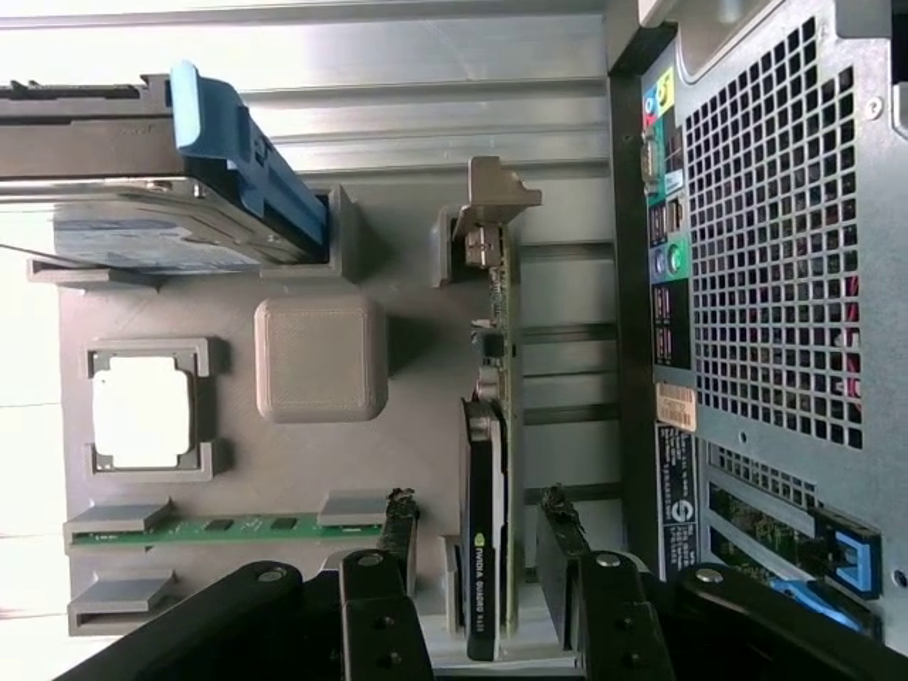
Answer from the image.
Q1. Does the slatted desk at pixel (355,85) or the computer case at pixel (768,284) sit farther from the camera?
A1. the slatted desk

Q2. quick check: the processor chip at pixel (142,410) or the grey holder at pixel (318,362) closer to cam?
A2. the grey holder

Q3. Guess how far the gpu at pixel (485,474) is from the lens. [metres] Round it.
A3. 0.19 metres

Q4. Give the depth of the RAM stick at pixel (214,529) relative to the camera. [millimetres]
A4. 247 millimetres

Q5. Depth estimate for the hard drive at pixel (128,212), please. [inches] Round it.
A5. 5 inches

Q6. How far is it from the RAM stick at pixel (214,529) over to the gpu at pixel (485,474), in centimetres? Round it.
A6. 13 centimetres

